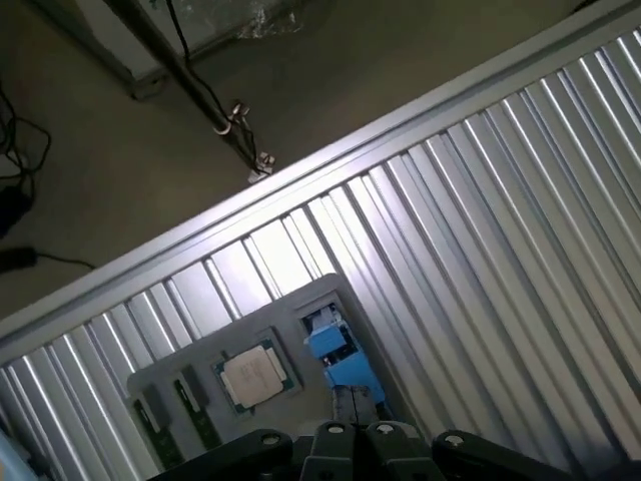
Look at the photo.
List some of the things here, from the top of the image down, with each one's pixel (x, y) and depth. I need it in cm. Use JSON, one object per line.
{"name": "black metal pole", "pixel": [151, 37], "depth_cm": 30.4}
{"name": "gray plastic tray", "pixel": [180, 405], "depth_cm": 32.8}
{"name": "green ram module", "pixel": [203, 426], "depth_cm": 31.4}
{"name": "green ram module", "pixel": [165, 447], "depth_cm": 31.3}

